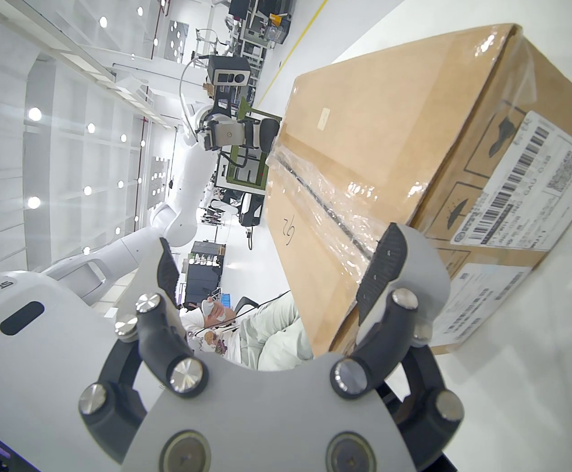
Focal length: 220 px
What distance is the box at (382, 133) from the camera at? 130 millimetres
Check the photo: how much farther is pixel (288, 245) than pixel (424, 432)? 215 millimetres
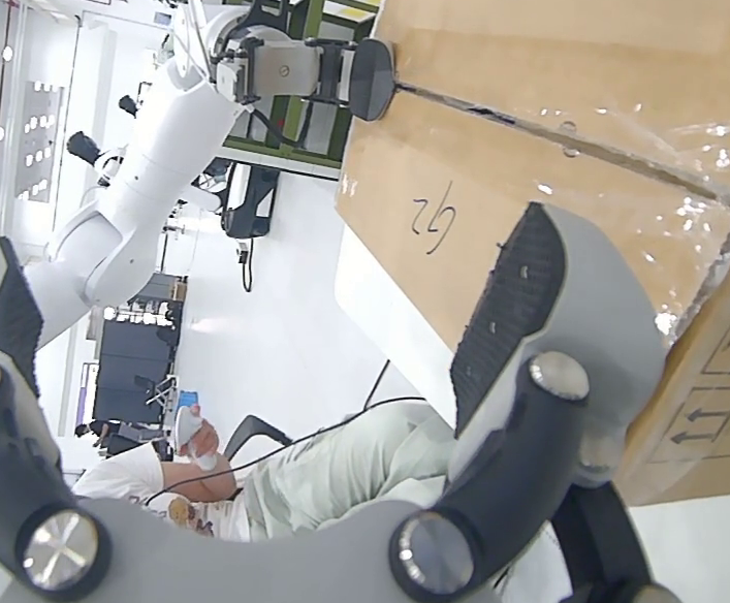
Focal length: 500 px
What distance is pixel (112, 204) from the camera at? 498 millimetres
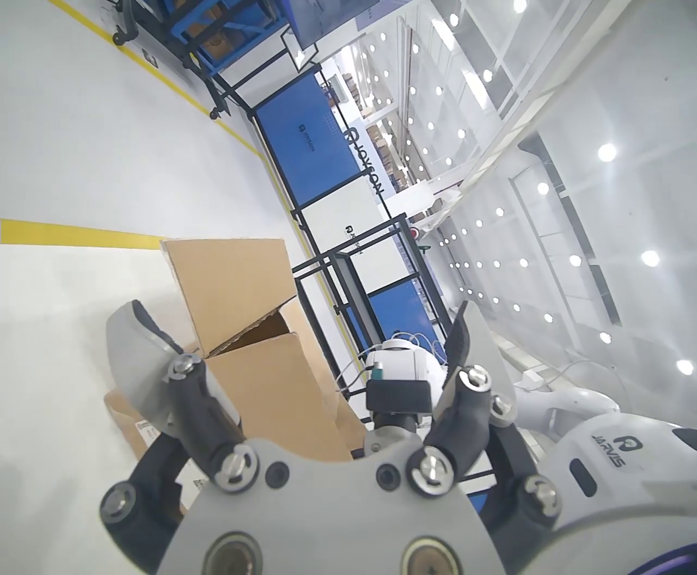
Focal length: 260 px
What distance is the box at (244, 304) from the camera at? 340 millimetres
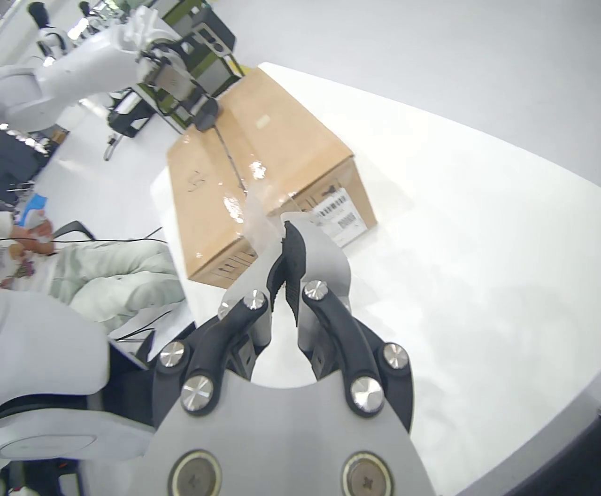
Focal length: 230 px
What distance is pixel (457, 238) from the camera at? 291 millimetres
